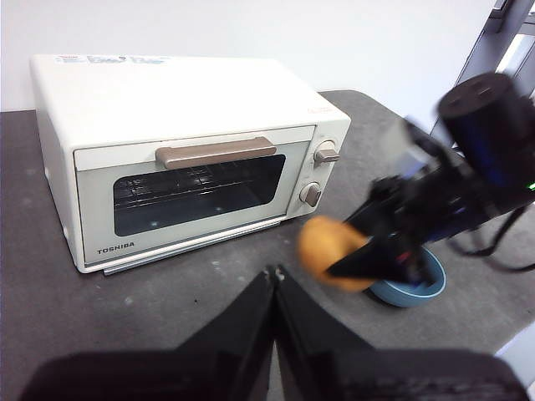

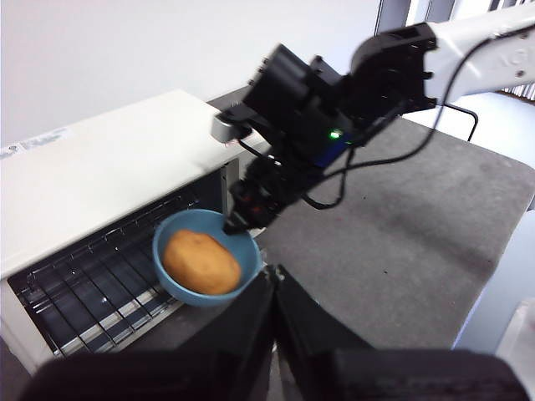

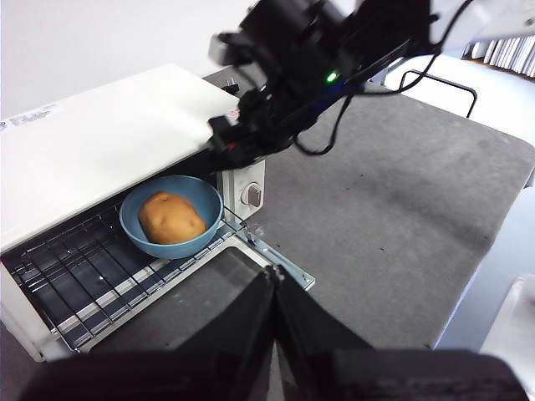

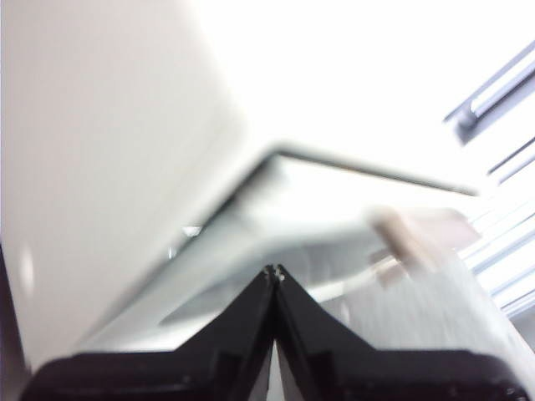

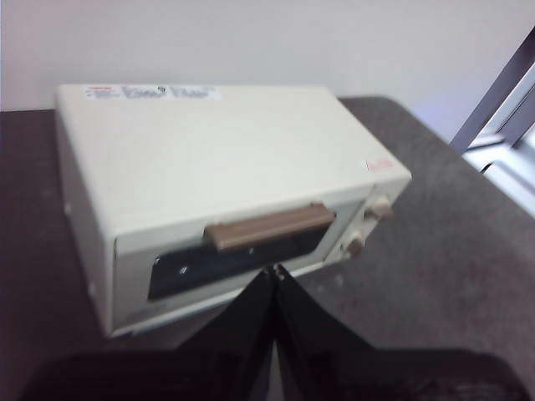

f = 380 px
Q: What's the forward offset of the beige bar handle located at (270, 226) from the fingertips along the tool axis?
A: 22.2 cm
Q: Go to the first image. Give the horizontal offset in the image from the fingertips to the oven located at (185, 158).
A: left 9.1 cm
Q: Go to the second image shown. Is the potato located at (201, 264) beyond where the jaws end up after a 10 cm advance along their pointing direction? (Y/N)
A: Y
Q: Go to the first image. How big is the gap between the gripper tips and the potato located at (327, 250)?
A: 29.4 cm
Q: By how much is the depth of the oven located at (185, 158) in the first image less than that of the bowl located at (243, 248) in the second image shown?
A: 11.4 cm
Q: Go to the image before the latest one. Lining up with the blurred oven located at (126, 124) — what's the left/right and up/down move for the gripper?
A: left 5.4 cm; up 4.9 cm
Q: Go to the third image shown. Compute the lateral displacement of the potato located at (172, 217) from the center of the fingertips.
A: left 12.4 cm
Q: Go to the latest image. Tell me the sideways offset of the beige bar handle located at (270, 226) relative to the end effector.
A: left 0.4 cm
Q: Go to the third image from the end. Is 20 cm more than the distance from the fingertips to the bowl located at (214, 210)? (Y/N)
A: N
